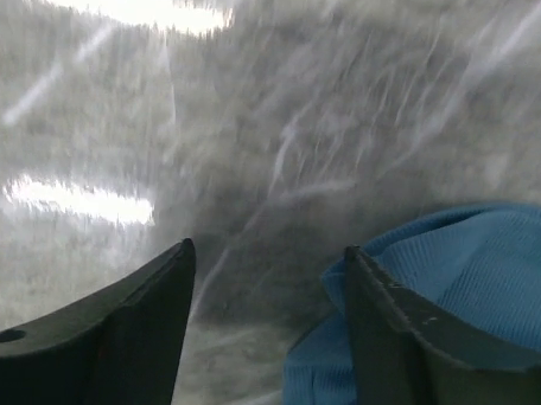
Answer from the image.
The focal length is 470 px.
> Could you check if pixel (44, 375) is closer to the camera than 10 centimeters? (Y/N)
Y
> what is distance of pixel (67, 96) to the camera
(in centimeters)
about 14.1 centimeters
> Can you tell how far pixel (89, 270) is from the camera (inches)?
about 6.2 inches
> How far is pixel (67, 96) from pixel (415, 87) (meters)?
about 0.107 meters
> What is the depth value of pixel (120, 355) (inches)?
about 3.5 inches
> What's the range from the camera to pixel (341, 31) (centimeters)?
about 13.8 centimeters
